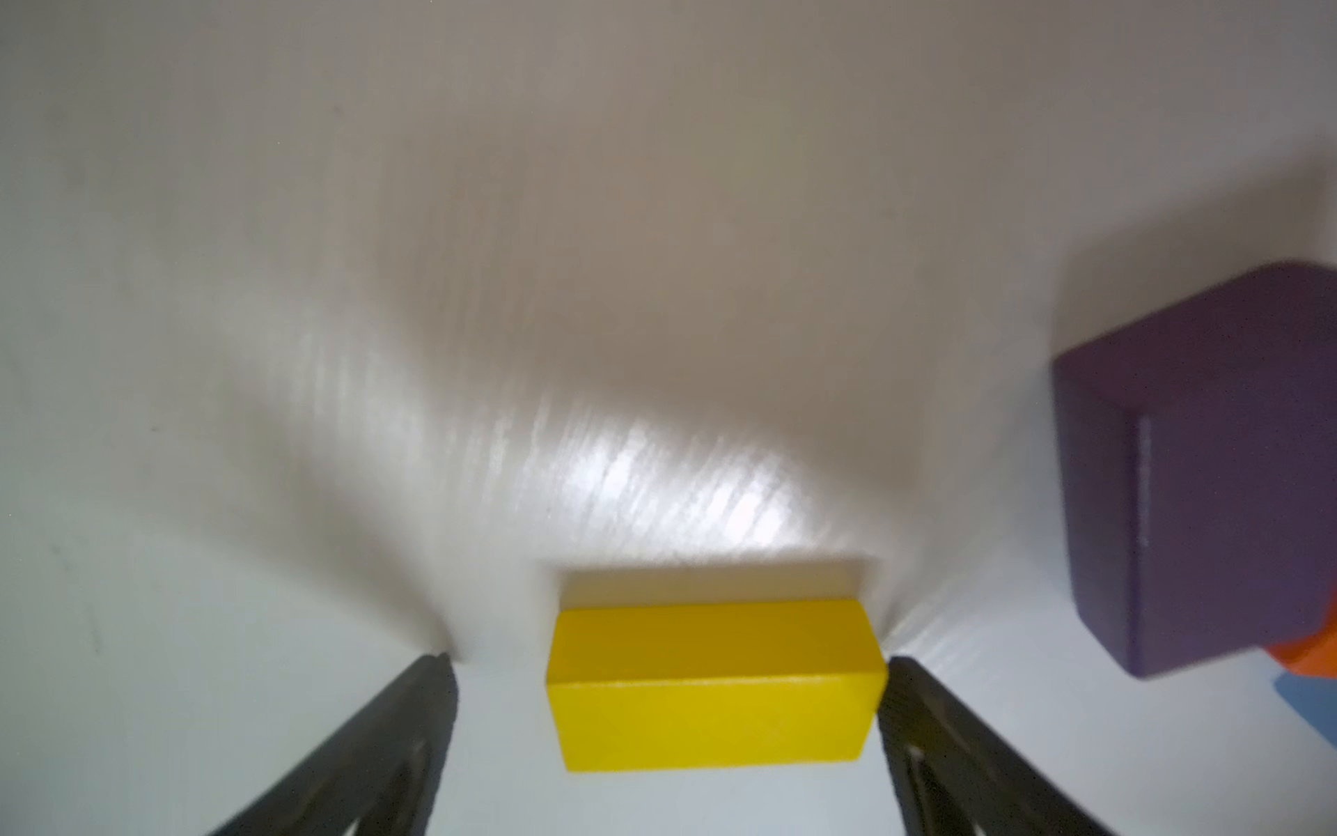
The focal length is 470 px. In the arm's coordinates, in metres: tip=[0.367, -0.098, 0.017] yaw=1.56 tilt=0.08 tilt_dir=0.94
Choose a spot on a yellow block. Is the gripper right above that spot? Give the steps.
Yellow block: pixel (707, 683)
Spot straight below the gripper: (667, 679)
Error right in the image ≈ 0.006 m
Error up in the image ≈ 0.014 m
Image right, in the arm's axes = (cos(yaw), sin(yaw)) = (cos(1.56), sin(1.56)) = (0.011, 1.000)
Image up, in the arm's axes = (-sin(yaw), cos(yaw)) = (-1.000, 0.011)
Move = error right × image right + error up × image up = 0.006 × (0.011, 1.000) + 0.014 × (-1.000, 0.011) = (-0.014, 0.006) m
New position = tip + move = (0.367, -0.098) + (-0.014, 0.006) = (0.353, -0.092) m
Distance to move = √((-0.014)² + 0.006²) = 0.015 m
Lined up (within 0.02 m)? 0.015 < 0.02, so yes
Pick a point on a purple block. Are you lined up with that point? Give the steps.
Purple block: pixel (1195, 402)
Spot straight below the gripper: (667, 679)
Error right in the image ≈ 0.064 m
Error up in the image ≈ 0.064 m
Image right, in the arm's axes = (cos(yaw), sin(yaw)) = (cos(1.56), sin(1.56)) = (0.011, 1.000)
Image up, in the arm's axes = (-sin(yaw), cos(yaw)) = (-1.000, 0.011)
Move = error right × image right + error up × image up = 0.064 × (0.011, 1.000) + 0.064 × (-1.000, 0.011) = (-0.063, 0.065) m
New position = tip + move = (0.367, -0.098) + (-0.063, 0.065) = (0.304, -0.033) m
Distance to move = √((-0.063)² + 0.065²) = 0.091 m
Lined up (within 0.02 m)? 0.091 ≥ 0.02, so no
